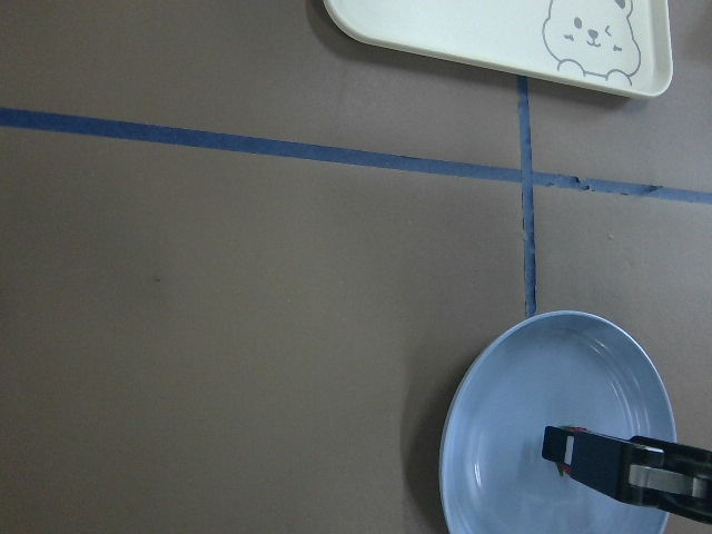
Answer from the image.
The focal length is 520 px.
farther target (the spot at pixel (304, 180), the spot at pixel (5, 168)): spot at pixel (304, 180)
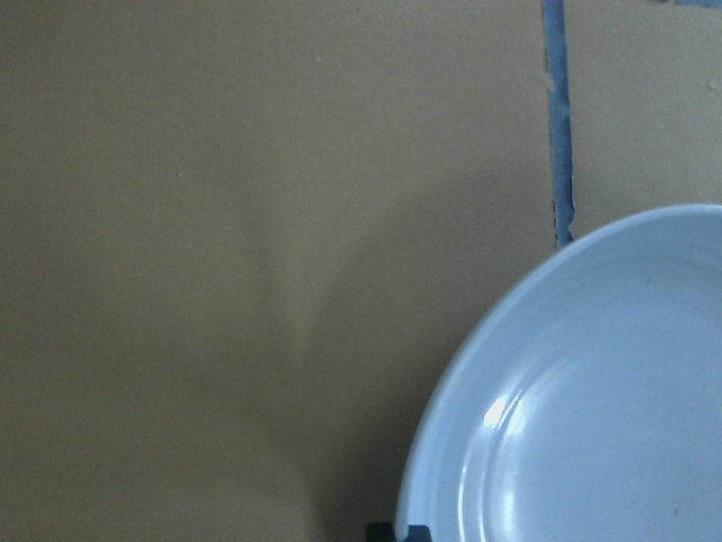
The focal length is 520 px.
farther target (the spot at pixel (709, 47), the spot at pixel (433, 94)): spot at pixel (709, 47)
